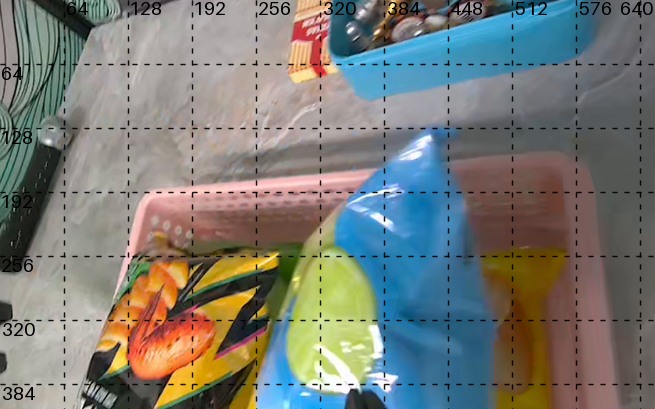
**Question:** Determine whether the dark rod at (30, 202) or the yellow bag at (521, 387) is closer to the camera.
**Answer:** The yellow bag

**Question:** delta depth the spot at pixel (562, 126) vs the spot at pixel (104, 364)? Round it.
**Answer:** 7 centimeters

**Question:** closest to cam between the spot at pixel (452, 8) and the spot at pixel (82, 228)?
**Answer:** The spot at pixel (452, 8)

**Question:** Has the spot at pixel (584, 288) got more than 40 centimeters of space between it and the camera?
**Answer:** No

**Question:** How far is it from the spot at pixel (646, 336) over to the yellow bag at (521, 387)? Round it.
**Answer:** 8 centimeters

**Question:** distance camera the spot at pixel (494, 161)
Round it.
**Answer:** 27 centimeters

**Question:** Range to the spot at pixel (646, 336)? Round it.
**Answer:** 29 centimeters

